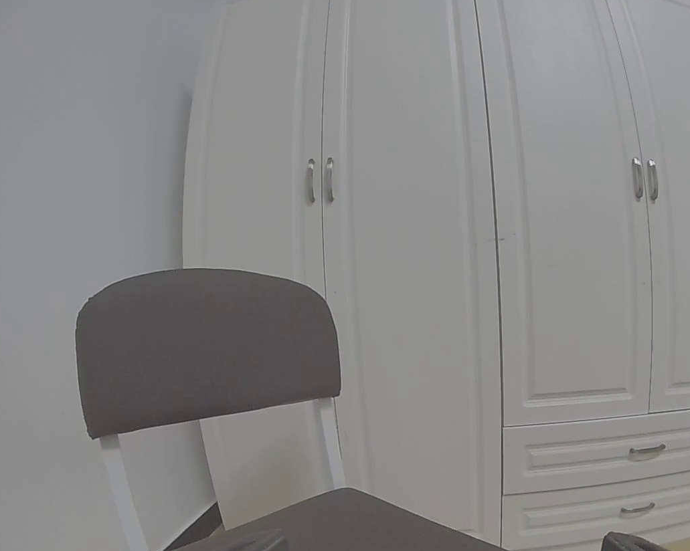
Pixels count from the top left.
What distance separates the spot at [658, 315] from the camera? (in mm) 620 millimetres
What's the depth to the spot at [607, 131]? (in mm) 705 millimetres
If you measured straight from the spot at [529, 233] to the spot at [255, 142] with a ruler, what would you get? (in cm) 71.4 centimetres
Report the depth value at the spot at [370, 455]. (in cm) 76.1 centimetres
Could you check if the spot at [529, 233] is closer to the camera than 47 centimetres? no
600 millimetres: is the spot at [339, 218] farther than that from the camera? yes
